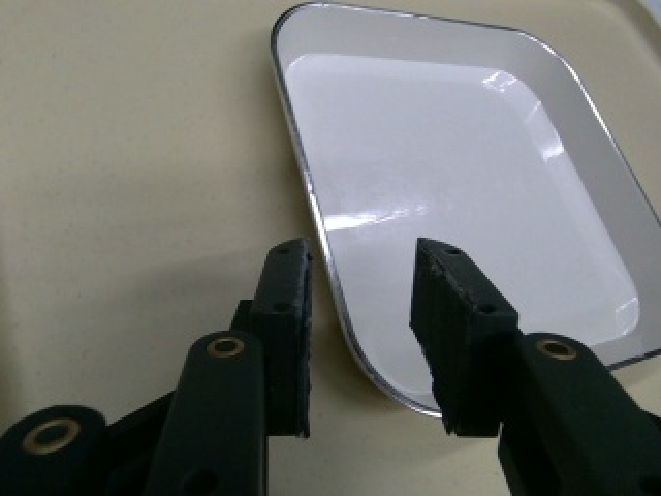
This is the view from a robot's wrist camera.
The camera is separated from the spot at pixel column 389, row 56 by 21 cm.
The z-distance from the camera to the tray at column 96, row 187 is 13 cm.
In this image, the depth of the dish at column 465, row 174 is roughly 19 cm.
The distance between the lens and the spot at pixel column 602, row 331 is 18 cm.
